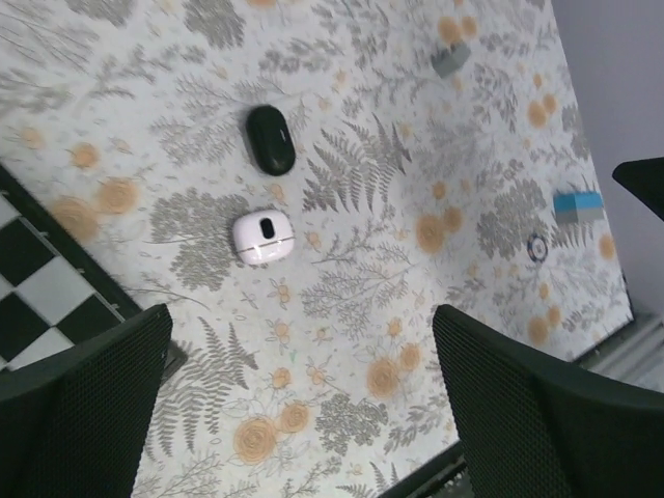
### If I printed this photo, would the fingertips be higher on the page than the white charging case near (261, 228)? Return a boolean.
false

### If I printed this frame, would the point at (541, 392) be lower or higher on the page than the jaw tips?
lower

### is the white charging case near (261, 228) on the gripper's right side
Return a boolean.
false

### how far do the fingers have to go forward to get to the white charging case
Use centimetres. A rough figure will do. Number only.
19

